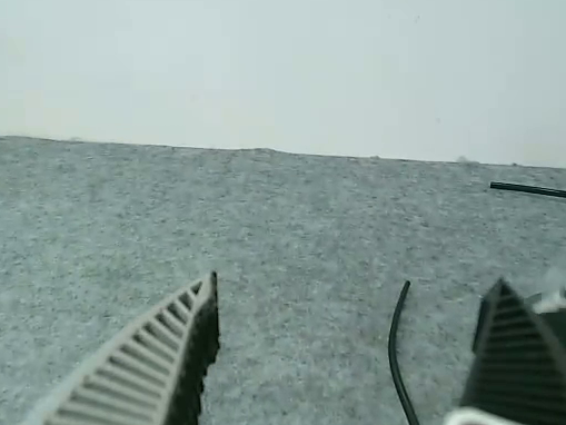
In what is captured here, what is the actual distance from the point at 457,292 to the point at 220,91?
10.65 inches

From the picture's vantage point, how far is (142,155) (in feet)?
1.560

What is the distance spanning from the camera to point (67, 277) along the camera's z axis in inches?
13.16

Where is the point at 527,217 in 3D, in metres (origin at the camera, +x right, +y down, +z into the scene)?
(0.190, 0.004, 0.397)

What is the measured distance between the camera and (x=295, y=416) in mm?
252

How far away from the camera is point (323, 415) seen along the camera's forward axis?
9.94 inches

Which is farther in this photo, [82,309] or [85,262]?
[85,262]

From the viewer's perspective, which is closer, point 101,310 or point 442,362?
point 442,362

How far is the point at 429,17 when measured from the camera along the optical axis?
1.329 feet

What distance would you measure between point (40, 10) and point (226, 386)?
14.54 inches

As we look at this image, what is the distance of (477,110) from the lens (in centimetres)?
44.3

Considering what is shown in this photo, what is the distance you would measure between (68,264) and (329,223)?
0.626 ft

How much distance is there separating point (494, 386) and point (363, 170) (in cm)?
37.3

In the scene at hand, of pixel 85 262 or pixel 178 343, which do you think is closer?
pixel 178 343

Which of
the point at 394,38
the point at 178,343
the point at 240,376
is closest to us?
the point at 178,343

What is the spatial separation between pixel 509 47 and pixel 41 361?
0.407 metres

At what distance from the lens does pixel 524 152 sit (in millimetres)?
459

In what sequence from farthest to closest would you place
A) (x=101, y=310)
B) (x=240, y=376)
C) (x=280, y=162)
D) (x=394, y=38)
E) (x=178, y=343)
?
(x=280, y=162) → (x=394, y=38) → (x=101, y=310) → (x=240, y=376) → (x=178, y=343)

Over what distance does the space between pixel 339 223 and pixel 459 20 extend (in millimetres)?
191

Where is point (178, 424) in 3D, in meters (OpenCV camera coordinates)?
(-0.018, 0.036, 0.087)

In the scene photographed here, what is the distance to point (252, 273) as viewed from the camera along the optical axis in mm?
339

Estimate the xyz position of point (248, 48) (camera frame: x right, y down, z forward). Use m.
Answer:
(-0.030, -0.144, 0.436)

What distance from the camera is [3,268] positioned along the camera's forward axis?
13.43 inches
